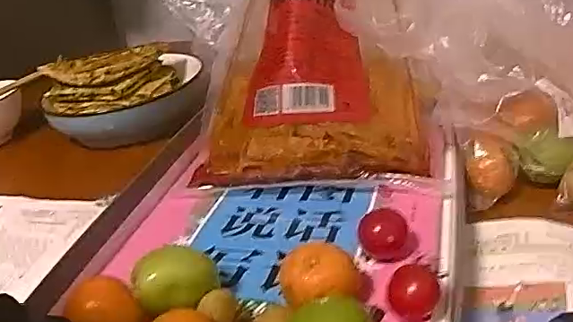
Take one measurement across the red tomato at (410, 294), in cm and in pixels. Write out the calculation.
Real size ≈ 2.8 cm
Endpoints: (398, 314), (428, 267)
Size in the image = √((428 − 398)² + (314 − 267)²) = 56 px
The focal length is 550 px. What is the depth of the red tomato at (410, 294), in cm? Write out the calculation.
Depth = focal length × real size ÷ size in the image = 550 × 2.8 ÷ 56 = 27.5 cm
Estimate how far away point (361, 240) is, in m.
0.323
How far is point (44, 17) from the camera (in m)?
1.152
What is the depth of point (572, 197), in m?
0.359
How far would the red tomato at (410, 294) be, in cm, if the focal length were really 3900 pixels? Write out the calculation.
Depth = focal length × real size ÷ size in the image = 3900 × 2.8 ÷ 56 = 195.0 cm
